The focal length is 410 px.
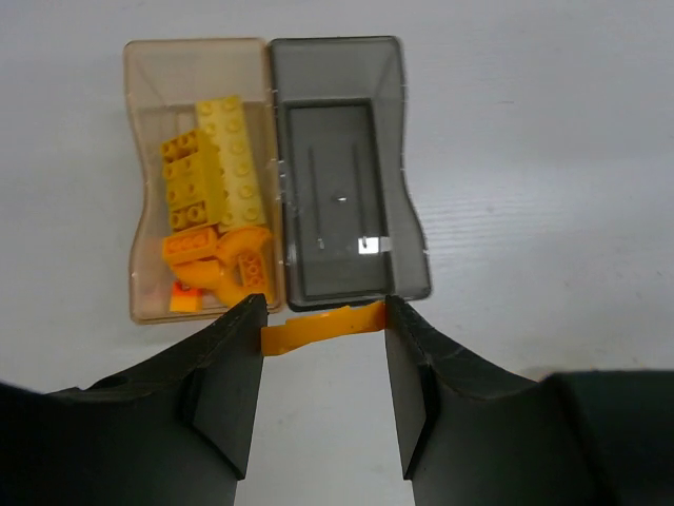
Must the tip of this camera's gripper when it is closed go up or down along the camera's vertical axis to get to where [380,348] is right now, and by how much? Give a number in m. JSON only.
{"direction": "down", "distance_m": 0.046}

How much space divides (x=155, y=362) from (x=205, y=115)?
23.5cm

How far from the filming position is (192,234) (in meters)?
0.260

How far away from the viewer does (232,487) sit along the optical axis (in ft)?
0.332

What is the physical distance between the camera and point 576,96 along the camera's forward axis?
1.076 ft

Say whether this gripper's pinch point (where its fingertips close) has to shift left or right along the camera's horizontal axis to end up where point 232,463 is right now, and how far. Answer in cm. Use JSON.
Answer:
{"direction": "left", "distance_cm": 2.0}

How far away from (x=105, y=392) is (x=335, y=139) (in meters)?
0.263

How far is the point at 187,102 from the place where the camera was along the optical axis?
0.291m

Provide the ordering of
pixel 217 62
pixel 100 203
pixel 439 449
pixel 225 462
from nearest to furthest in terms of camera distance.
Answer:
pixel 439 449
pixel 225 462
pixel 217 62
pixel 100 203

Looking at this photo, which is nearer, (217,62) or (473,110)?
(217,62)

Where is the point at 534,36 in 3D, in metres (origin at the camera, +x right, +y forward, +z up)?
(0.158, 0.332, 0.181)

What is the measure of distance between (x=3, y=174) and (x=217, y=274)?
6.49 inches

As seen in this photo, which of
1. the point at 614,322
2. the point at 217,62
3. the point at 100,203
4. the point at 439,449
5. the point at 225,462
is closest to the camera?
the point at 439,449

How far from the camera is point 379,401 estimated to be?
280 mm

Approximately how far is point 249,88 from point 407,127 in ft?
0.387

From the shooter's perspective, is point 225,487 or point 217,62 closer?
point 225,487

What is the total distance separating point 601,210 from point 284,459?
29.6cm

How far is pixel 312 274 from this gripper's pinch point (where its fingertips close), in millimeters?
139

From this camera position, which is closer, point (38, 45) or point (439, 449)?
point (439, 449)

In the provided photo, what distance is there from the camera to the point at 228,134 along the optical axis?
282 millimetres

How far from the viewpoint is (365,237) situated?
29.5 centimetres

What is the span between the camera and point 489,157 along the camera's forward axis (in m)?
0.313

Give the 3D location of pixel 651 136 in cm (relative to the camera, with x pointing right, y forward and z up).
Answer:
(25.1, 32.9, 9.9)

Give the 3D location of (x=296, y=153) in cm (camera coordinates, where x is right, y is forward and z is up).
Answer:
(-3.2, 29.8, 7.6)

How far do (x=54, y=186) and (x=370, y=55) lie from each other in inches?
9.03

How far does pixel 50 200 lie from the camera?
0.278m

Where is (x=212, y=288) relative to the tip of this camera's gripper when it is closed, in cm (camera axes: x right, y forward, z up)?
(-7.7, 11.7, -0.3)
